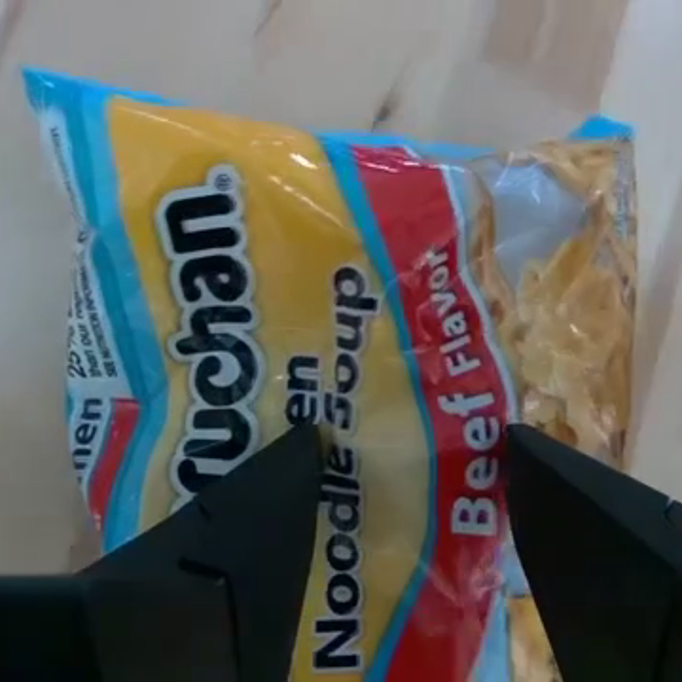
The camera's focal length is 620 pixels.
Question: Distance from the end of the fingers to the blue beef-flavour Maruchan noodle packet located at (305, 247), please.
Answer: approx. 4.1 centimeters

